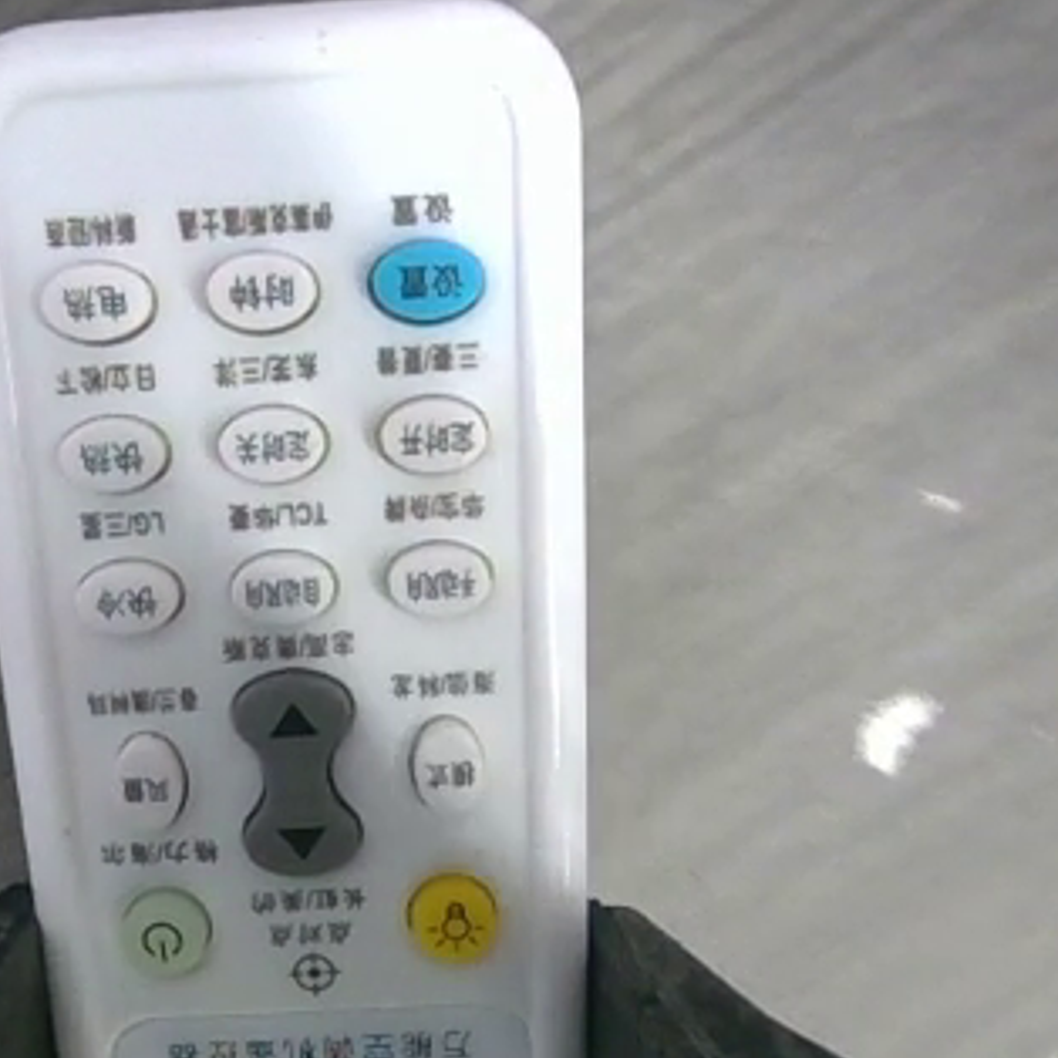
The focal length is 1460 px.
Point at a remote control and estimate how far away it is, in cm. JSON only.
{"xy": [254, 193], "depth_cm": 10.7}
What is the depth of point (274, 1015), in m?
0.130
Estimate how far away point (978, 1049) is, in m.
0.193
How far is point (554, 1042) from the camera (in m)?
0.132
